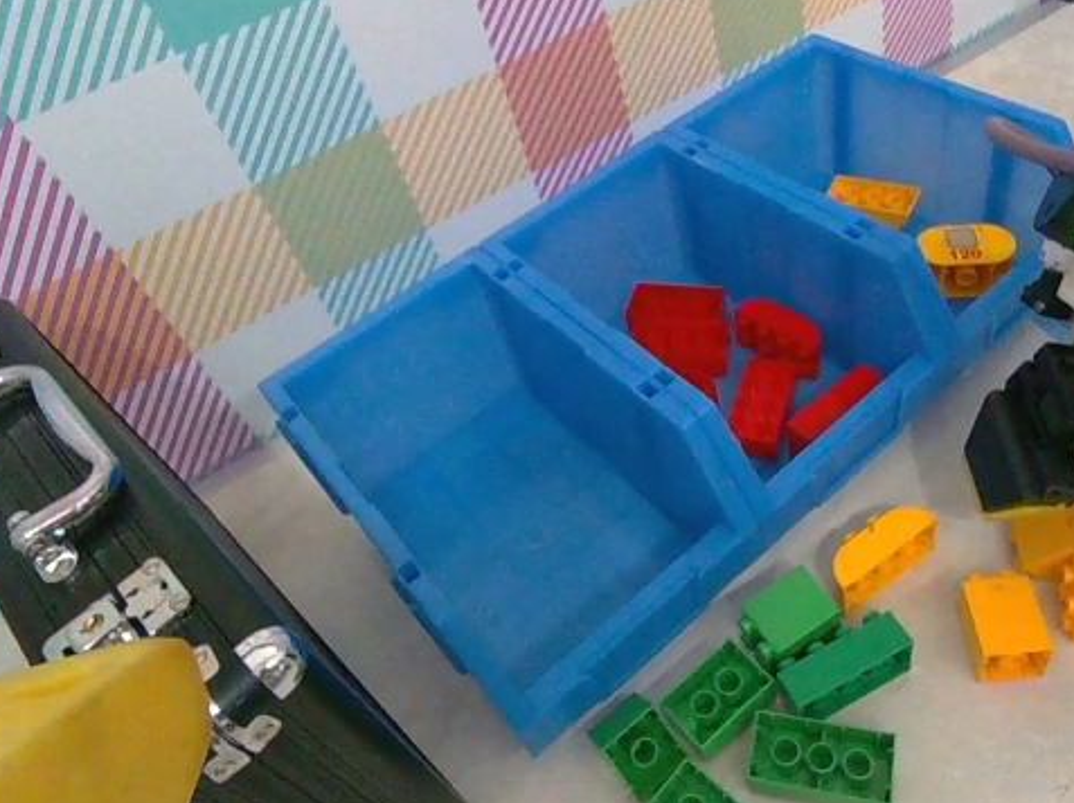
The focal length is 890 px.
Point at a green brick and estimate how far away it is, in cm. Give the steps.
Position in the image: (838, 765)
Edges: (752, 750), (892, 776)
Apparent size = sqrt((892 - 752)^2 + (776 - 750)^2) = 142 px
Actual size ≈ 6.3 cm
Depth = focal length * actual size / apparent size = 890 * 6.3 / 142 = 39.5 cm
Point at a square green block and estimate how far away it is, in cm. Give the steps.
Position in the image: (793, 612)
Edges: (748, 645), (826, 593)
Apparent size = sqrt((826 - 748)^2 + (645 - 593)^2) = 94 px
Actual size ≈ 4.7 cm
Depth = focal length * actual size / apparent size = 890 * 4.7 / 94 = 44.5 cm
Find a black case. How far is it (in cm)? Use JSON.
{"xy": [323, 797], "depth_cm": 29.8}
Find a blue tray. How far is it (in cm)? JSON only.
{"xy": [557, 500], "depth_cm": 54.0}
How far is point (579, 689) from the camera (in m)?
0.408
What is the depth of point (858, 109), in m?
0.650
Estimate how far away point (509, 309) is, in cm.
53.5
